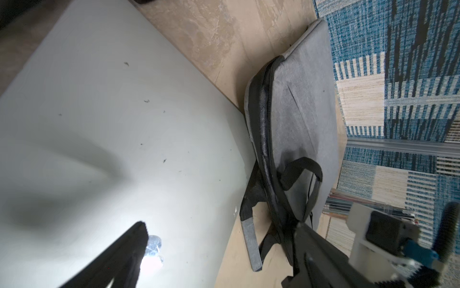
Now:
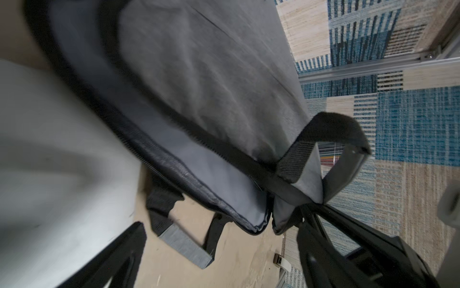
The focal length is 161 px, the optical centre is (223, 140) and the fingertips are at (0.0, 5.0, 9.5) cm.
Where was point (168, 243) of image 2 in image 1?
[244, 230]
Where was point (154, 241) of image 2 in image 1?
[239, 224]
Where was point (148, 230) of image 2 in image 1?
[238, 213]
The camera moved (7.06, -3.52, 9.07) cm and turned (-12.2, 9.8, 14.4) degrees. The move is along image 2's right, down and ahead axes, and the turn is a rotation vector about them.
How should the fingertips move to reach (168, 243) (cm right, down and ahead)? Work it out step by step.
Match in image 1: (244, 230)
Lens distortion: small
With the camera's turn undone = (244, 230) rotated by (12.2, -9.8, -14.4) degrees = (231, 185)
Shift in x = 231 - 168 = 63 px
Pixels from centre = 231 - 223 = 8 px
Depth = (focal length * move right - pixels from centre * move ahead) / shift = (161 * 7.06 - 8 * 9.07) / 63 = (1136.66 - 72.56) / 63 = 1064.1 / 63 = 16.9 cm
Right of the camera ~ -5.8 cm
Down from the camera ~ 10.1 cm
Offset = (right, down, depth) - fingertips = (-5.8, 10.1, 16.9) - (0.0, 5.0, 9.5) = (-5.8, 5.1, 7.4) cm
Between the fingers? no
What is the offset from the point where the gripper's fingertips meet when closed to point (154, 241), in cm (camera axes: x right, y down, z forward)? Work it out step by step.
Match in image 1: (239, 224)
Lens distortion: small
With the camera's turn undone = (239, 224) rotated by (12.2, -9.8, -14.4) degrees = (226, 181)
Shift in x = 226 - 154 = 72 px
Pixels from centre = 226 - 223 = 3 px
Depth = (focal length * move right - pixels from centre * move ahead) / shift = (161 * 7.06 - 3 * 9.07) / 72 = (1136.66 - 27.21) / 72 = 1109.45 / 72 = 15.4 cm
Right of the camera ~ -6.6 cm
Down from the camera ~ 9.0 cm
Offset = (right, down, depth) - fingertips = (-6.6, 9.0, 15.4) - (0.0, 5.0, 9.5) = (-6.6, 4.0, 5.9) cm
Between the fingers? no
